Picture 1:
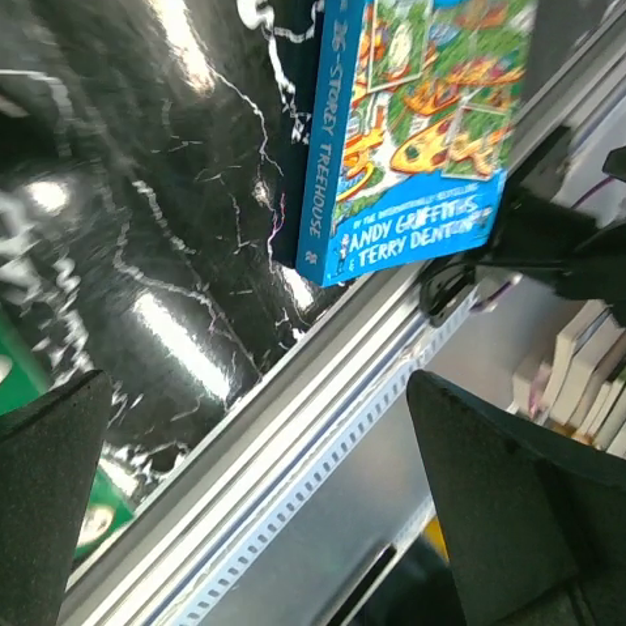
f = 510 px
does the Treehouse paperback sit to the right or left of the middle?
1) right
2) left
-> 1
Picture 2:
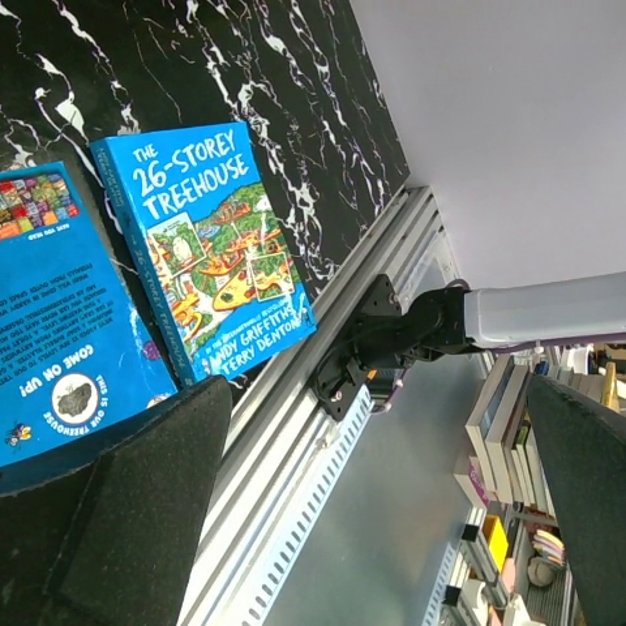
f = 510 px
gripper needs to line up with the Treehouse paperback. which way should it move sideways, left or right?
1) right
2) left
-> 2
